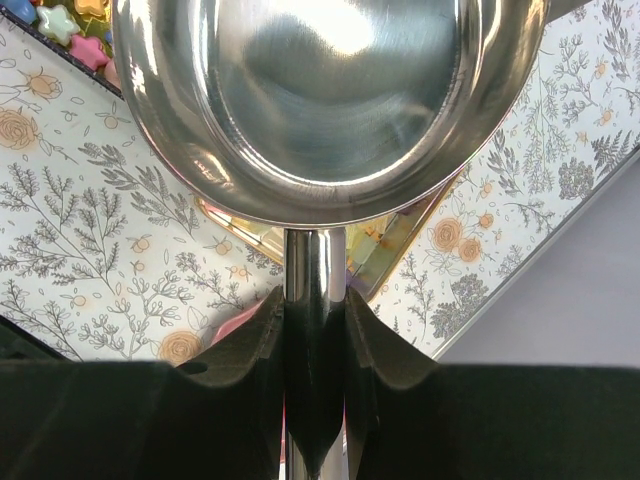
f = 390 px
Which lies at a shorter distance from the camera: the spot at (19, 130) or the spot at (581, 78)?
The spot at (19, 130)
which is deeper the spot at (34, 34) or the spot at (433, 168)
The spot at (34, 34)
Is the spot at (373, 232) more distant from the camera than 0.7 meters?
No
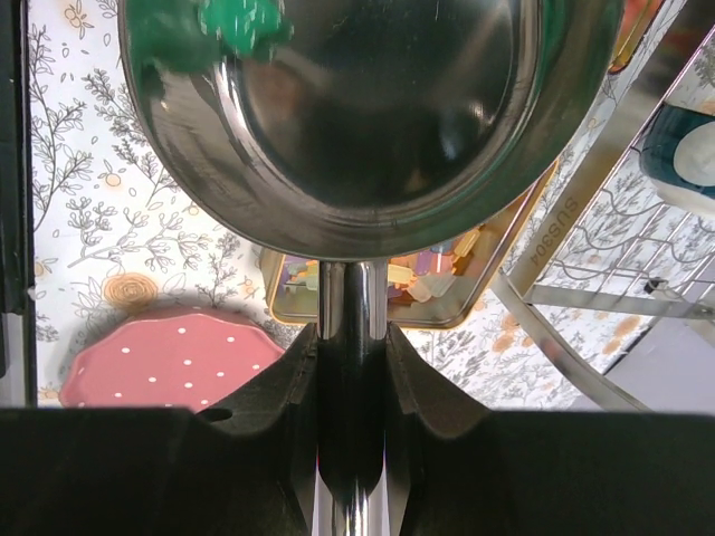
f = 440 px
Which lies at a shorter distance from the camera: the spot at (66, 58) or the spot at (408, 299)?
The spot at (66, 58)
which is deeper the spot at (495, 76) or the spot at (354, 510)
The spot at (495, 76)
Is the spot at (575, 21) more distant from the camera than 0.27 meters?
No
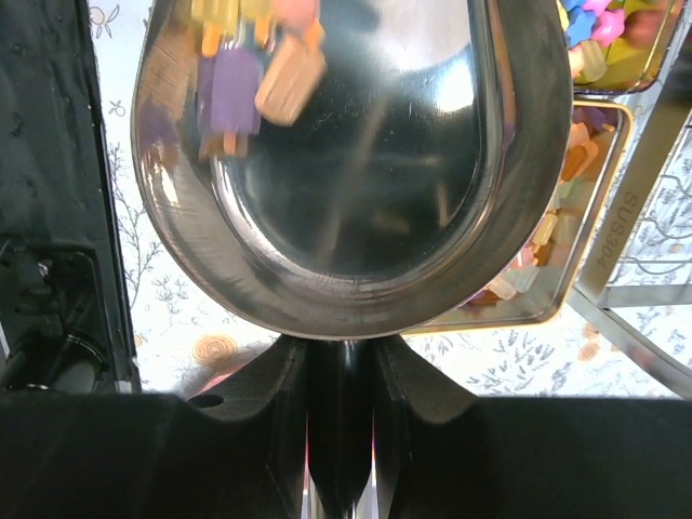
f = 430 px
Which lies at a shorter distance from the camera: the spot at (302, 373) or the spot at (116, 205)?
The spot at (302, 373)
which is deeper the spot at (576, 285) or the spot at (337, 489)
The spot at (576, 285)
Is the spot at (28, 302) more distant from the camera than 0.7 meters?
No
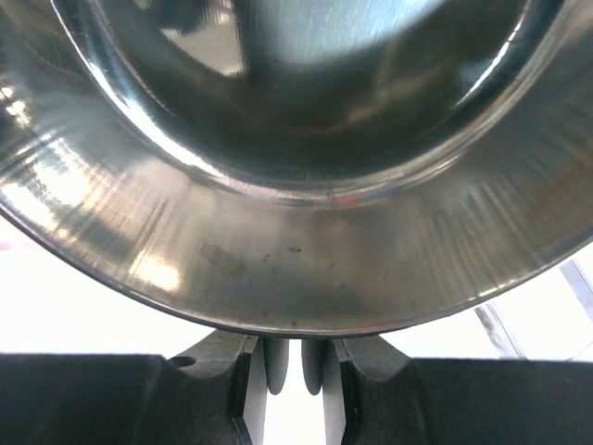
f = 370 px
Which lies at a shorter distance from the camera: the spot at (293, 205) or the spot at (98, 398)?
The spot at (98, 398)
which is deeper the spot at (391, 389) or the spot at (282, 203)
The spot at (282, 203)
Is the spot at (421, 425) more distant from the camera than 0.04 meters?
No
